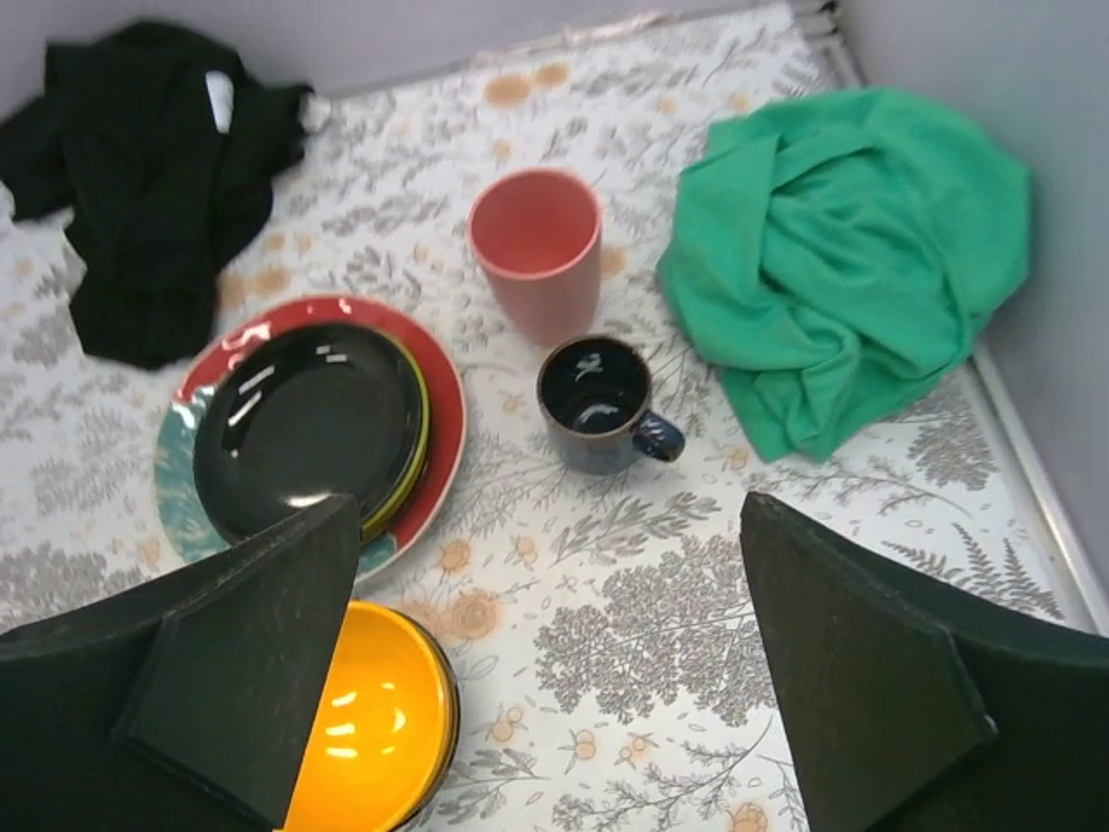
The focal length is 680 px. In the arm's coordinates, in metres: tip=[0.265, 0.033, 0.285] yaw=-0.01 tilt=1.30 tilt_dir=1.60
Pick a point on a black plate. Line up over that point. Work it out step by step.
Black plate: pixel (317, 416)
Spot straight below the gripper: (617, 649)
Gap right in the image: about -0.178 m
Gap up in the image: about 0.134 m
Image right, in the arm's axes = (cos(yaw), sin(yaw)) = (cos(-0.01), sin(-0.01)) = (1.000, -0.010)
Image up, in the arm's axes = (-sin(yaw), cos(yaw)) = (0.010, 1.000)
Move = gap right * image right + gap up * image up = -0.178 * (1.000, -0.010) + 0.134 * (0.010, 1.000) = (-0.177, 0.136) m
Goal = tip + move = (0.265, 0.033) + (-0.177, 0.136) = (0.088, 0.169) m
Distance to move = sqrt((-0.177)^2 + 0.136^2) = 0.223 m
Lined up before the move (within 0.02 m)? 0.223 >= 0.02, so no
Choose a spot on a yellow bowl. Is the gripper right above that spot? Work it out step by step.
Yellow bowl: pixel (383, 727)
Spot straight below the gripper: (617, 649)
Gap right in the image: about -0.126 m
Gap up in the image: about -0.042 m
Image right, in the arm's axes = (cos(yaw), sin(yaw)) = (cos(-0.01), sin(-0.01)) = (1.000, -0.010)
Image up, in the arm's axes = (-sin(yaw), cos(yaw)) = (0.010, 1.000)
Move = gap right * image right + gap up * image up = -0.126 * (1.000, -0.010) + (-0.042) * (0.010, 1.000) = (-0.126, -0.041) m
Goal = tip + move = (0.265, 0.033) + (-0.126, -0.041) = (0.139, -0.008) m
Distance to move = sqrt((-0.126)^2 + (-0.041)^2) = 0.133 m
Lined up (within 0.02 m)? 0.133 >= 0.02, so no
